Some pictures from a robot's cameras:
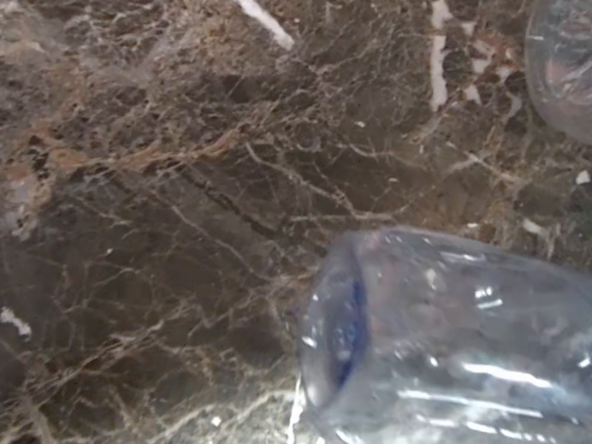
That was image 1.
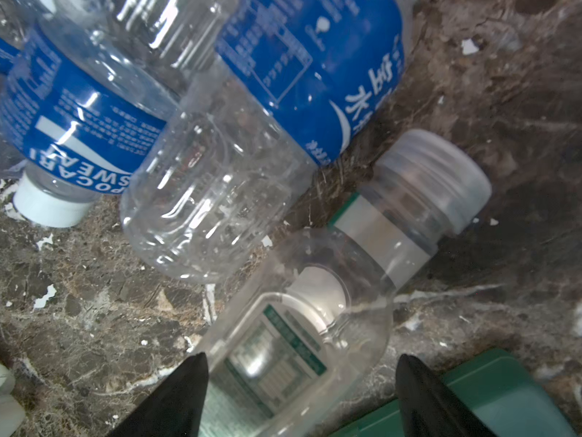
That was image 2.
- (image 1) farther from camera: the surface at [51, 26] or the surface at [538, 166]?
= surface at [538, 166]
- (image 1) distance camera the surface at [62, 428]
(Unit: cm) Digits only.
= 16.4
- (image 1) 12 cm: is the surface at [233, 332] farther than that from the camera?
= Yes
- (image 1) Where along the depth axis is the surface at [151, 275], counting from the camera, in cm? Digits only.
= 17.0
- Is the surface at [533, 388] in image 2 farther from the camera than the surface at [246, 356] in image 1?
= No
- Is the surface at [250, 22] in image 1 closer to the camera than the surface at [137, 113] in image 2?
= No
